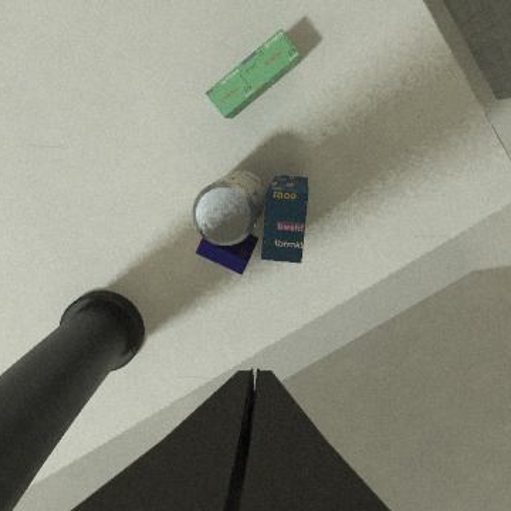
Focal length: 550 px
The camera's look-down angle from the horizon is 76°.
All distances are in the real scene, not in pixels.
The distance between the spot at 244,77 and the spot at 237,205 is 130 mm.
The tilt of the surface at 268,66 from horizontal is 1°.
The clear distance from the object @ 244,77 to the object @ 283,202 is 72 mm.
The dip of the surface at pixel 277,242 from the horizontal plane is 0°.
